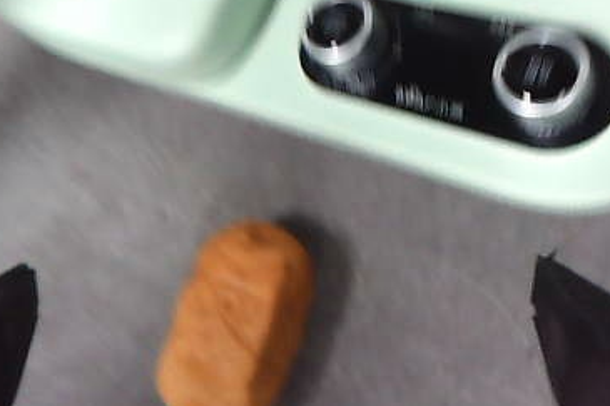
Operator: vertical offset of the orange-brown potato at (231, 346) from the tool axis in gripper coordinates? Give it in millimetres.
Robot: 133 mm down
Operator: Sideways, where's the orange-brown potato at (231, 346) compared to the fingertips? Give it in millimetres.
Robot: 22 mm left
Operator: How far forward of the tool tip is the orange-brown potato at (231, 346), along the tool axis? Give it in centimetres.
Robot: 15.0 cm
